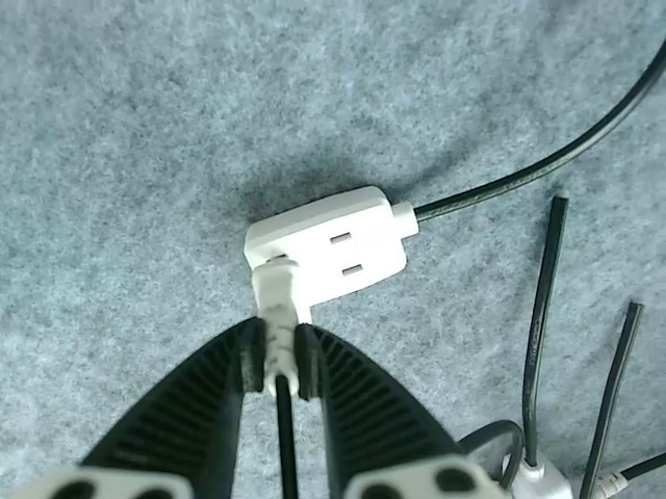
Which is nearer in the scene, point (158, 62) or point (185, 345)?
point (158, 62)

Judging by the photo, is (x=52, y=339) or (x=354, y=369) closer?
(x=354, y=369)

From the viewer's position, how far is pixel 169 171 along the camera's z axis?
144 mm

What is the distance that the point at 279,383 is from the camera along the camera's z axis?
0.115 m

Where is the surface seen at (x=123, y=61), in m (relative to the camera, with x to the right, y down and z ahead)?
(-0.055, -0.050, 0.129)

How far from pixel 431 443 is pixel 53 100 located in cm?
13.0

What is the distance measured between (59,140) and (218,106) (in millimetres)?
47

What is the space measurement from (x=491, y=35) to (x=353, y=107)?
4.5cm

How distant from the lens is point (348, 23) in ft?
0.437

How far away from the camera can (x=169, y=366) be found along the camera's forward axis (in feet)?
0.595

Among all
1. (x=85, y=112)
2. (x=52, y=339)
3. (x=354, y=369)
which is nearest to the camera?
(x=354, y=369)

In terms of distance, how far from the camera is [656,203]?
17.5 cm

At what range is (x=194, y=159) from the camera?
0.470 feet

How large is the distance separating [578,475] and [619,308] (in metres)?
0.126

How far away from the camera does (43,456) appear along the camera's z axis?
19.2 cm

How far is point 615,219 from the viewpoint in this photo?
0.579 feet

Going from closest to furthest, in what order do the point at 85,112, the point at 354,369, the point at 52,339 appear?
the point at 354,369 < the point at 85,112 < the point at 52,339

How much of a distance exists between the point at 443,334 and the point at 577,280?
0.057 meters

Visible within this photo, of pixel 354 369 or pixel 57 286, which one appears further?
pixel 57 286

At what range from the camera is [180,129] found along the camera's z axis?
13.9 centimetres

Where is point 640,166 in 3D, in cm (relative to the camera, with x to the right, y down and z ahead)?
(11.1, -2.8, 16.7)

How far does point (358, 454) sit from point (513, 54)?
0.402 feet

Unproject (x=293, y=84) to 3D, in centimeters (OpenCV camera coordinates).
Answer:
(-0.9, -4.7, 13.8)
